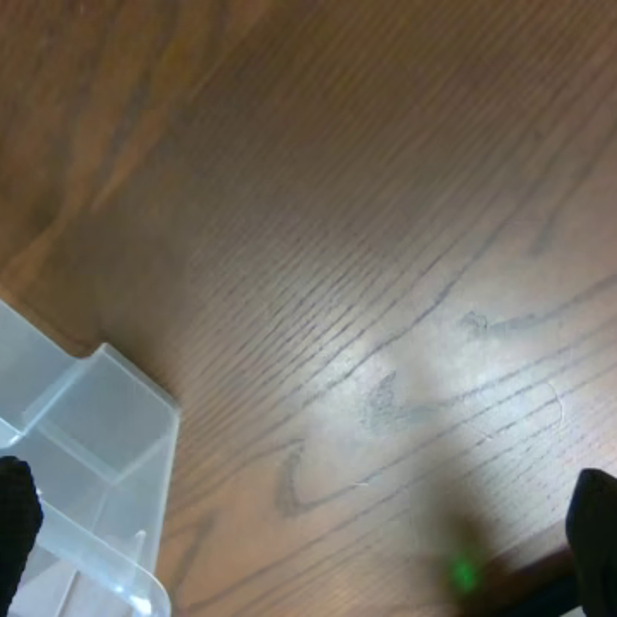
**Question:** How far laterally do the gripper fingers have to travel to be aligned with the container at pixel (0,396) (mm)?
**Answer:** left 179 mm

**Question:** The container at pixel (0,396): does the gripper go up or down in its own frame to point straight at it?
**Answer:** down

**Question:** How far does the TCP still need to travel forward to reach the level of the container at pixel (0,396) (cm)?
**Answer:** 20.9 cm

